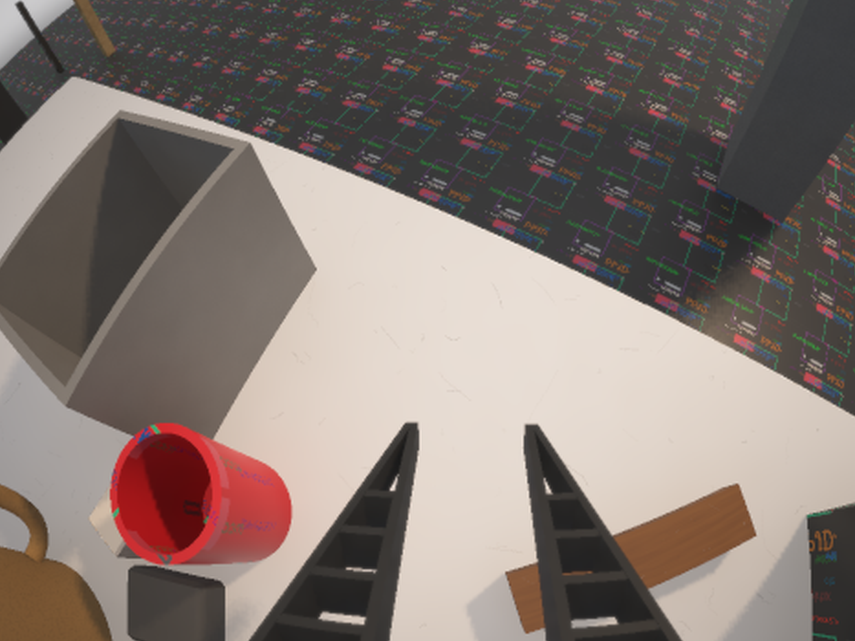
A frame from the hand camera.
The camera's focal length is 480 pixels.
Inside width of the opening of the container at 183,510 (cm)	3.9 centimetres
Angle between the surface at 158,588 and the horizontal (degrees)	1°
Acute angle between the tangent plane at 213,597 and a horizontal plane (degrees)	88°
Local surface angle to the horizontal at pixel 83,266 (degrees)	90°
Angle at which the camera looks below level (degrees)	64°
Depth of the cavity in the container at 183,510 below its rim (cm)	5.7 centimetres
